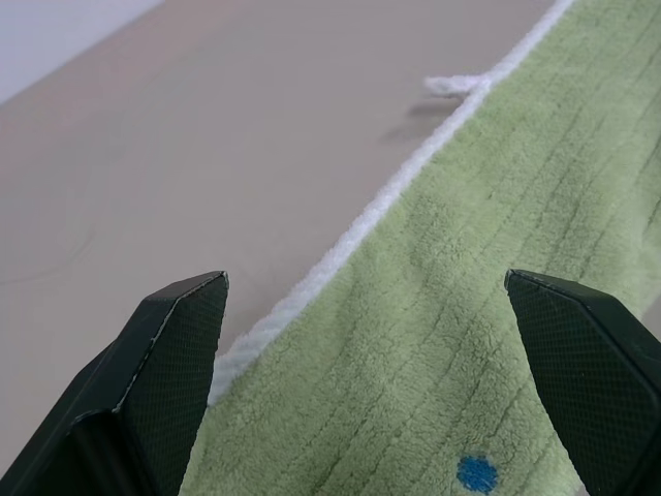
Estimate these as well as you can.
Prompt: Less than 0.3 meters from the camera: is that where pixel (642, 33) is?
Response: Yes.

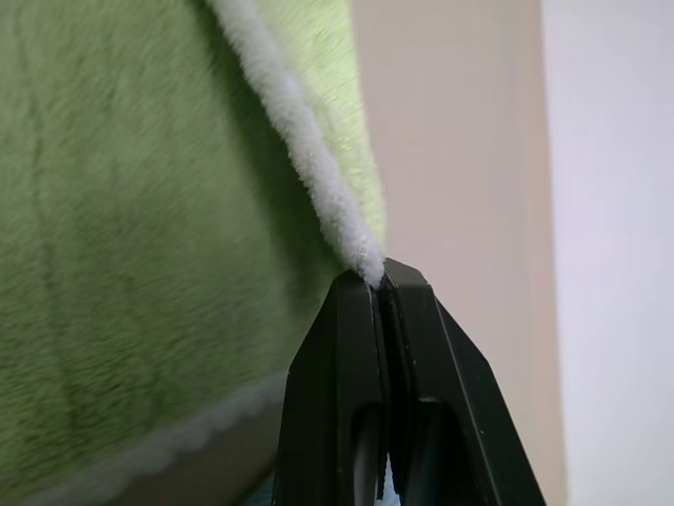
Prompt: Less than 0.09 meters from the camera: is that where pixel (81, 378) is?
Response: Yes.

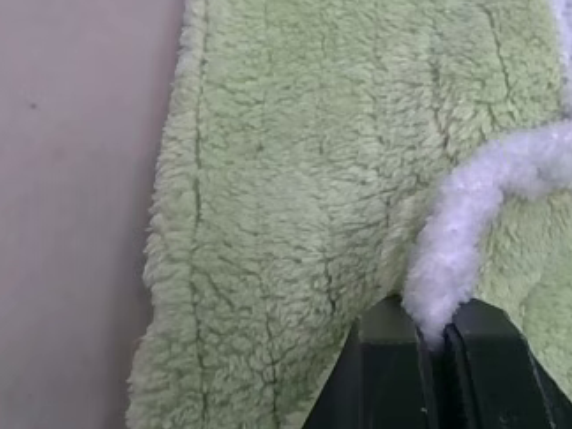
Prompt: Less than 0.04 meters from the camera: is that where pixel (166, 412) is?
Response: No.

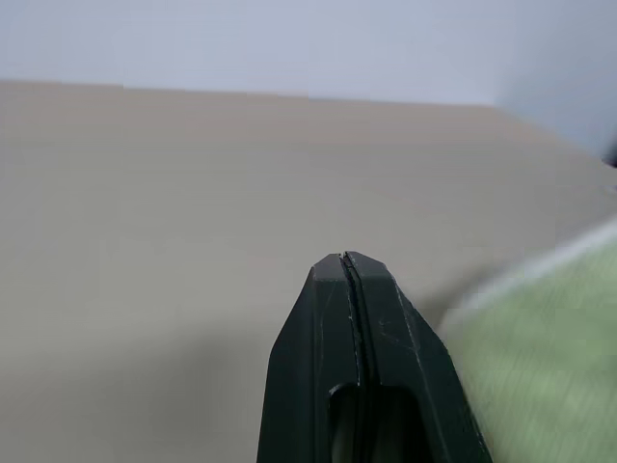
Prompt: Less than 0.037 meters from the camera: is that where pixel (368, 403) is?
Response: No.

